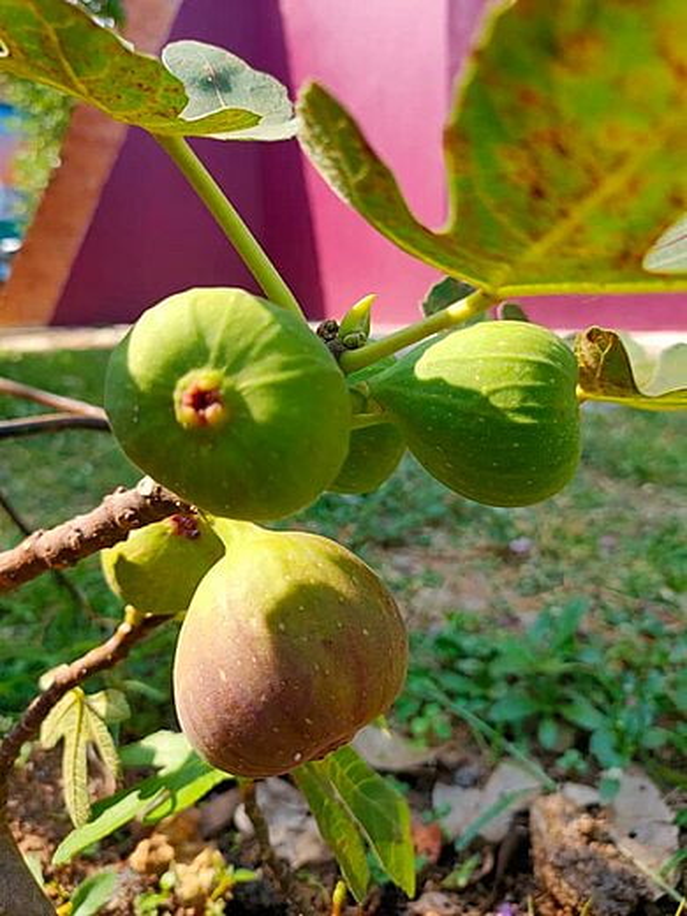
need width of the fig stem at <229, 222>
(Unit: m) Digits only. 0.005
The fig at <284, 652>: how wide, in m? Digits only. 0.044
What's the end-to-end length of the fig stem at <229, 222>, in m? Digits only. 0.048
What's the depth of the fig at <284, 652> in this frame, in m? Digits only. 0.308
